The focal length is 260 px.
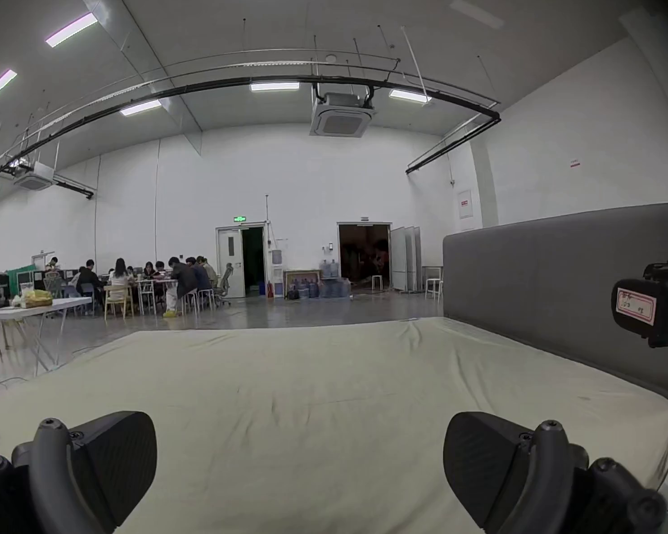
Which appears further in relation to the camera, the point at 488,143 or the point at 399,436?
the point at 488,143

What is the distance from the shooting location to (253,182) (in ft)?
22.834

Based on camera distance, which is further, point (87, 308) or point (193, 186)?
point (193, 186)

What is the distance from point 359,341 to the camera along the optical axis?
1.133 m

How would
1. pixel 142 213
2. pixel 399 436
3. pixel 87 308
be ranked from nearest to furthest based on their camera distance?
pixel 399 436 < pixel 87 308 < pixel 142 213

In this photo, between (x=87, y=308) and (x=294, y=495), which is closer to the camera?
(x=294, y=495)

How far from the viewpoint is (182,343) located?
1.072m

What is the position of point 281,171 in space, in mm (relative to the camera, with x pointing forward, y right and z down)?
(7123, -1482, -2828)

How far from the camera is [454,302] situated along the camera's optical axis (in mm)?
1435

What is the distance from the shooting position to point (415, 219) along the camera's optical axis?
799.8 centimetres

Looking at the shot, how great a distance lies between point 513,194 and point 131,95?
10.303 meters

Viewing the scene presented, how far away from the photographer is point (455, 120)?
23.090 ft

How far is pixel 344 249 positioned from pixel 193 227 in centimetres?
456.9

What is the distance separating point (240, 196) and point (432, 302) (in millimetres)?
5766

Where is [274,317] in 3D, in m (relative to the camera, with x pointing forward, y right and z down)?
(4.400, -1.043, 0.894)

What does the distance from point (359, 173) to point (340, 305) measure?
14.221 feet

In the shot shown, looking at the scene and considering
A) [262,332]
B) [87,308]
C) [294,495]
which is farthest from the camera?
[87,308]

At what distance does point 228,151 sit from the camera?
6779 millimetres

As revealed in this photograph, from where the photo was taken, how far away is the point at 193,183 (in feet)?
21.569

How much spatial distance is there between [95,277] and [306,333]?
563.9 centimetres

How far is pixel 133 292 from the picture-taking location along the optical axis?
14.453ft

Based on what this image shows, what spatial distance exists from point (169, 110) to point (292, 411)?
6.540m

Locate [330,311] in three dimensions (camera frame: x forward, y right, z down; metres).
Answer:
(4.856, -0.057, 0.849)
